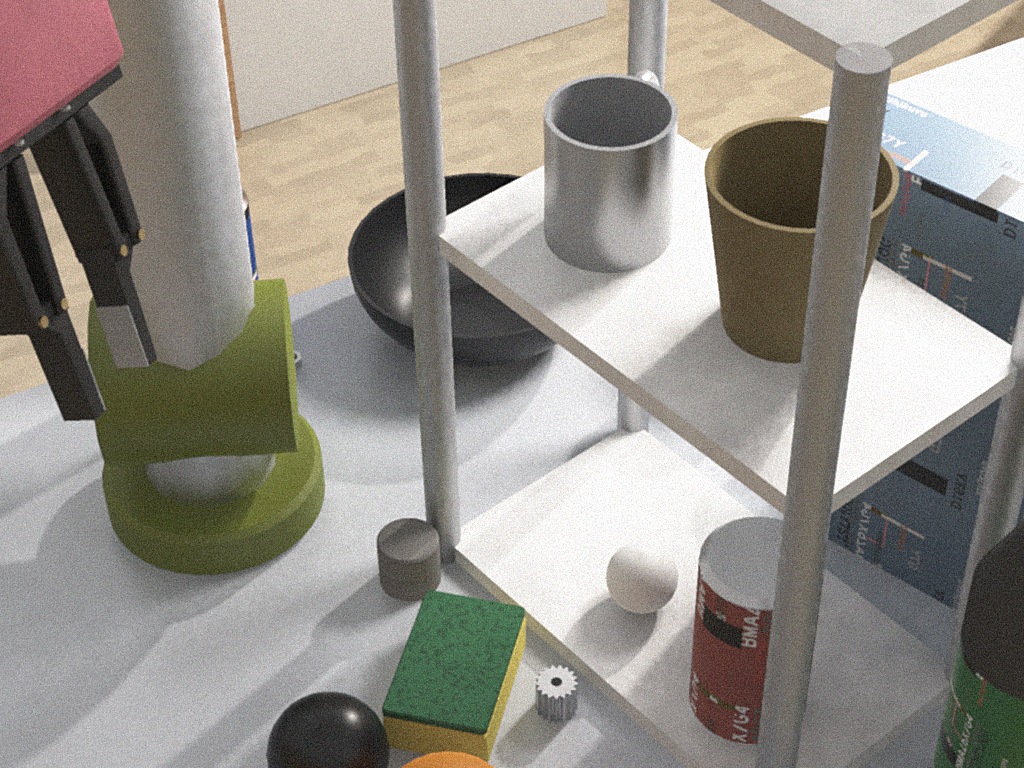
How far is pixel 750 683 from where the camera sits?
105.9 cm

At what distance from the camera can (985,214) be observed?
3.300 ft

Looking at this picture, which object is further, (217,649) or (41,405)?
(41,405)

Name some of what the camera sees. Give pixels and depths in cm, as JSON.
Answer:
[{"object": "cup", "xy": [767, 254], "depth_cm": 91.5}, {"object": "mug", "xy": [609, 185], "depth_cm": 98.6}]

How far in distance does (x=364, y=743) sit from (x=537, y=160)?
194.6 centimetres

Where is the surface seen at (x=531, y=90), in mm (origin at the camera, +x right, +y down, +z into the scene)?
(30, -454, 3057)

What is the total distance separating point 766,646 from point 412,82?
13.59 inches

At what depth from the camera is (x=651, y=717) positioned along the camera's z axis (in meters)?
1.115

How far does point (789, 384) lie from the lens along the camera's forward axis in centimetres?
95.9

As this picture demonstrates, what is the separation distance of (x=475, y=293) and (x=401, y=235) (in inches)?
2.64

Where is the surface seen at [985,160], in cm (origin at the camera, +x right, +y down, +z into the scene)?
(24.7, -11.7, 103.1)

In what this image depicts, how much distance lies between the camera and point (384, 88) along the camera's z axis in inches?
120.75

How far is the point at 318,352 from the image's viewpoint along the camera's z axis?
1367mm

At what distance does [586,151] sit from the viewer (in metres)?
0.975

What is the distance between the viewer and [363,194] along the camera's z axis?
2.867 m

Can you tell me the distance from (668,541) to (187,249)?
34.6 cm

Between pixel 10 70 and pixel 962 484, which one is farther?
pixel 962 484

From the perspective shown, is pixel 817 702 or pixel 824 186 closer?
pixel 824 186
